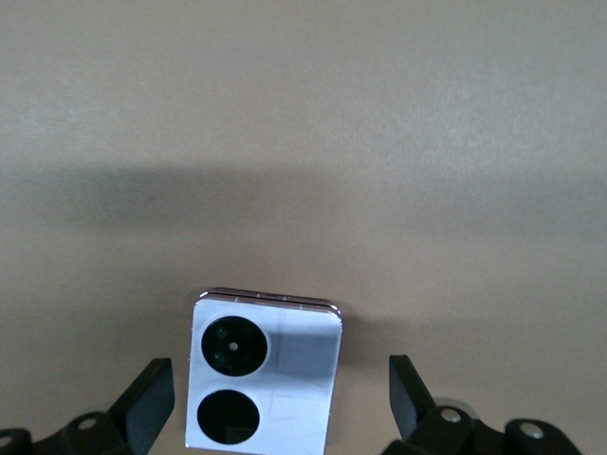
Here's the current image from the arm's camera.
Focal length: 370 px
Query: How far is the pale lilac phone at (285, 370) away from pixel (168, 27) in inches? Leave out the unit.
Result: 6.8
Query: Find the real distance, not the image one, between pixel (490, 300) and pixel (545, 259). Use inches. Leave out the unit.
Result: 1.4
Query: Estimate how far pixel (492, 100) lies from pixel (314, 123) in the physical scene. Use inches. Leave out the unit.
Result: 3.4
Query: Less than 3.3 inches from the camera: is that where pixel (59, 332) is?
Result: No
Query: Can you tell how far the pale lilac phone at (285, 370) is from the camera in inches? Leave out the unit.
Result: 7.1
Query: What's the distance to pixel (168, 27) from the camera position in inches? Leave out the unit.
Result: 6.7
